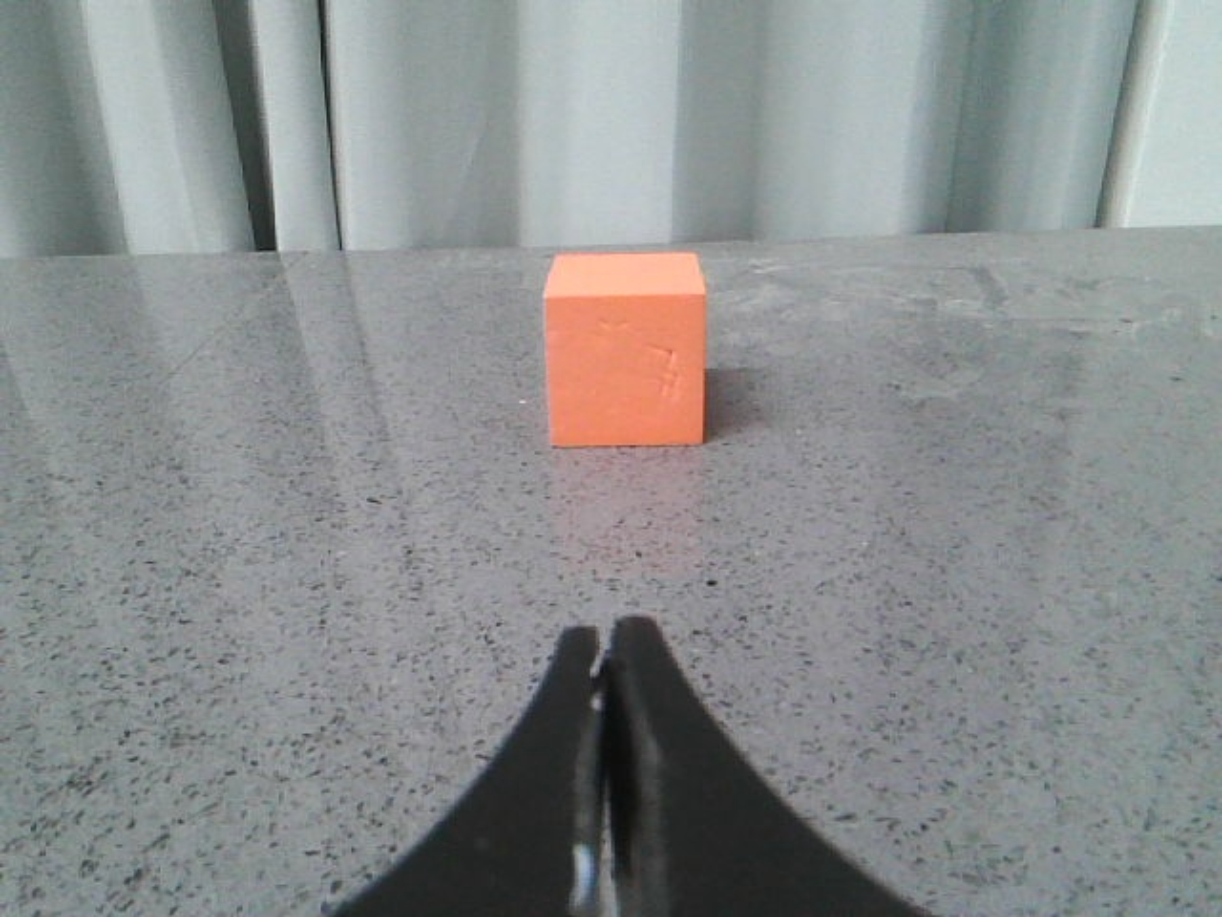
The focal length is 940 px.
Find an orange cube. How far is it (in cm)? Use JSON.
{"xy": [625, 314], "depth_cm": 34.3}
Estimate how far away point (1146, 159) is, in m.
0.634
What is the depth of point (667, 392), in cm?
35.6
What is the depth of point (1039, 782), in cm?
21.0
